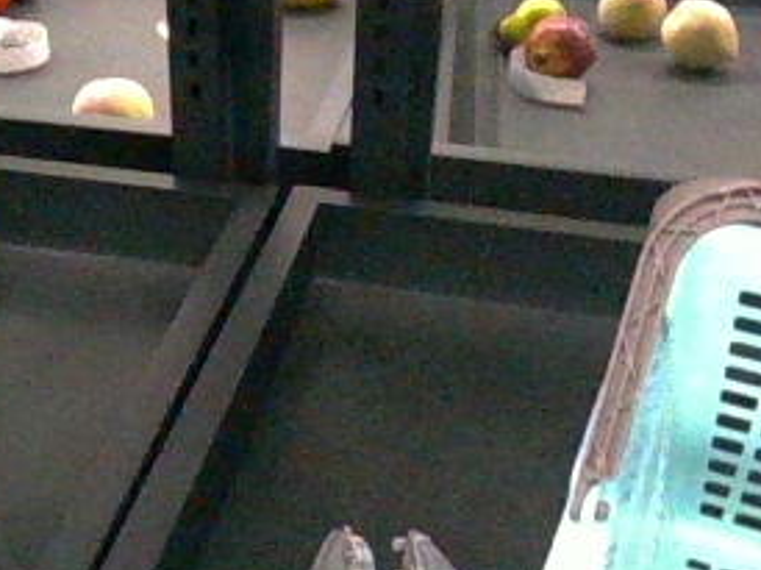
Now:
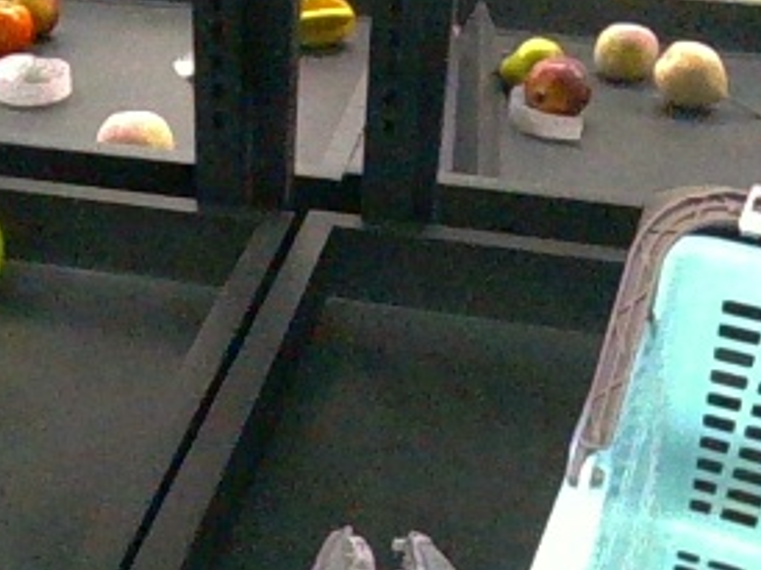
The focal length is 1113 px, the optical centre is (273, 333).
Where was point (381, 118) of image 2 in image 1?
[370, 86]
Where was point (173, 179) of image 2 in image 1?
[150, 152]
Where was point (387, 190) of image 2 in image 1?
[378, 163]
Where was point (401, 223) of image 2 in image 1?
[392, 199]
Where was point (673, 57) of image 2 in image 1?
[681, 15]
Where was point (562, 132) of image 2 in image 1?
[564, 96]
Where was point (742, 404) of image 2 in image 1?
[759, 403]
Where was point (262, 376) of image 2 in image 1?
[239, 371]
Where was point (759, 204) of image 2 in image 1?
out of view
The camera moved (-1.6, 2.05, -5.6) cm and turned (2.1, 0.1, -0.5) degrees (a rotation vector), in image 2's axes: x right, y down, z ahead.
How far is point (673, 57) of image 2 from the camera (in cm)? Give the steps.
Same point in image 1: (681, 15)
Lens distortion: small
Corrected for the turn = (681, 15) rotated by (-2.1, -0.1, 0.5) degrees = (677, 62)
Disparity in y = 62 - 57 = 5 px, too small to triangulate
Depth ≈ 136.5 cm
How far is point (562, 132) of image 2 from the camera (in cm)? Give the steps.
Same point in image 1: (564, 96)
Lens distortion: small
Corrected for the turn = (564, 96) rotated by (-2.1, -0.1, 0.5) degrees = (562, 141)
Disparity in y = 141 - 132 = 9 px, too small to triangulate
Depth ≈ 127.6 cm
